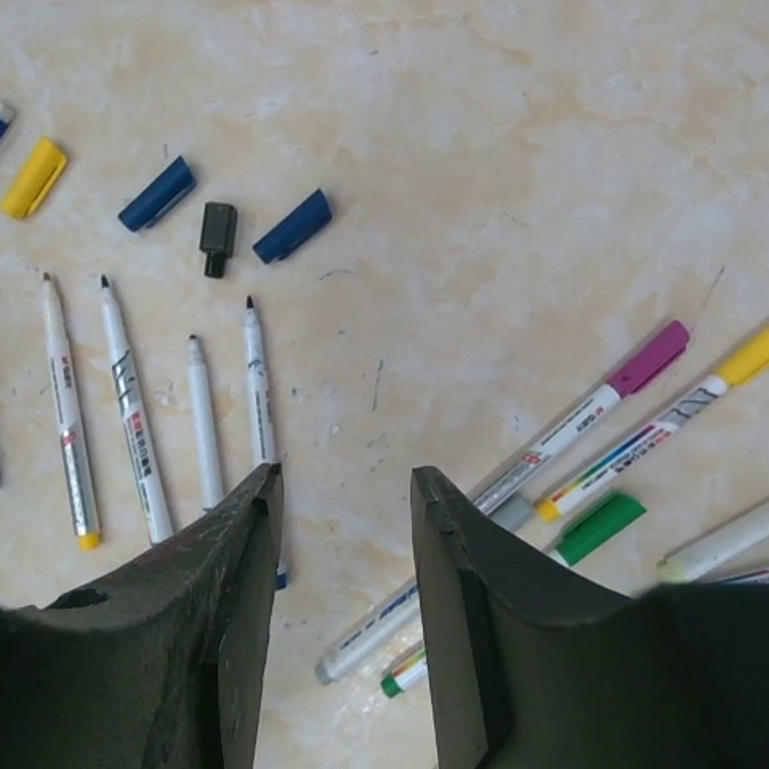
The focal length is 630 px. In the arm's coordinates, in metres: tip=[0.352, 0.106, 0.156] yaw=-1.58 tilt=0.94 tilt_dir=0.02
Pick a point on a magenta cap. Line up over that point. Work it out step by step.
Magenta cap: pixel (659, 353)
Going straight down, the gripper lands at: (367, 454)
Error right in the picture ≈ 0.130 m
Error up in the picture ≈ 0.045 m
Picture right, in the arm's axes = (cos(yaw), sin(yaw)) = (cos(-1.58), sin(-1.58)) = (-0.009, -1.000)
Picture up, in the arm's axes = (-sin(yaw), cos(yaw)) = (1.000, -0.009)
Move = error right * picture right + error up * picture up = 0.130 * (-0.009, -1.000) + 0.045 * (1.000, -0.009) = (0.044, -0.130) m
Goal = tip + move = (0.352, 0.106) + (0.044, -0.130) = (0.396, -0.024) m
Length of the move = sqrt(0.044^2 + (-0.130)^2) = 0.137 m
Lined up before moving (within 0.02 m)? 0.137 >= 0.02, so no
